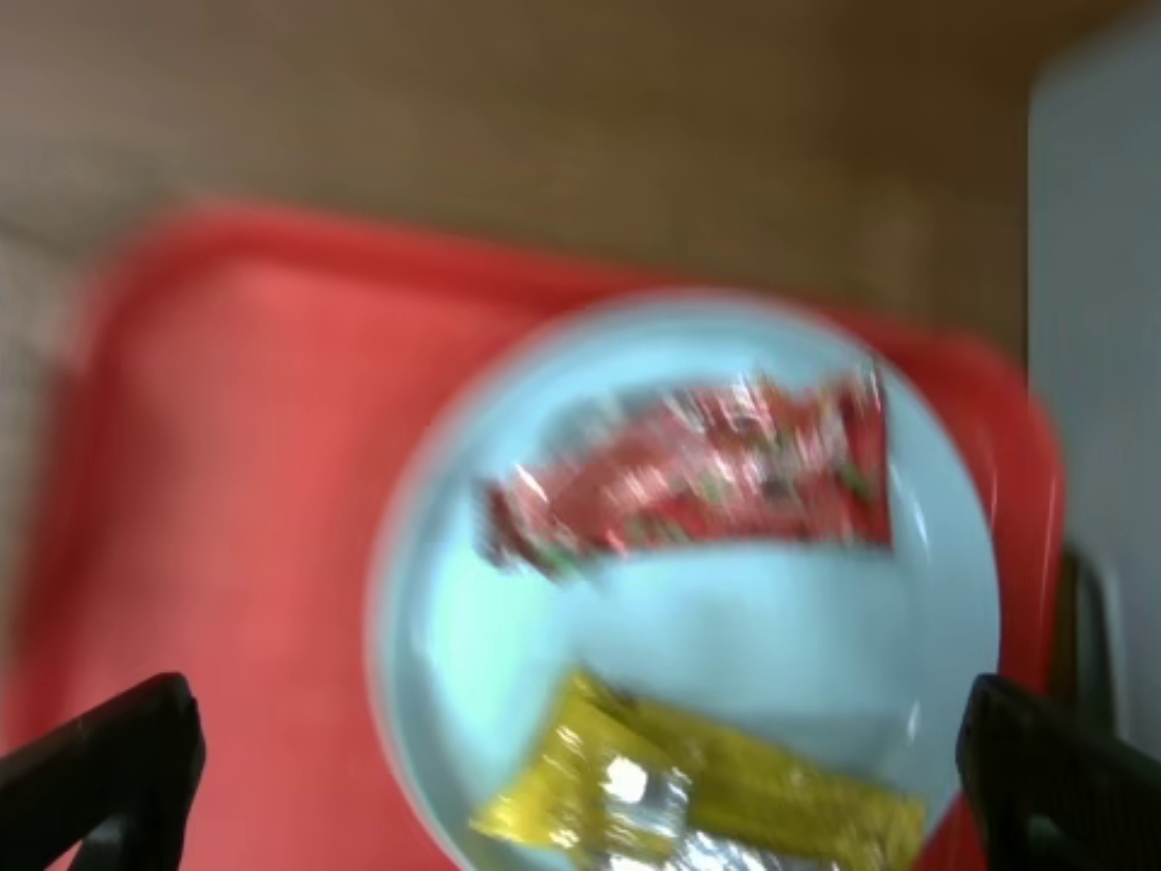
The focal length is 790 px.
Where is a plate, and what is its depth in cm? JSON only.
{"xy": [818, 642], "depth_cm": 25.0}
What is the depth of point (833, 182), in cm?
26.6
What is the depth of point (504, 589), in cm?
23.5
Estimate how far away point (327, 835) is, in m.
0.225
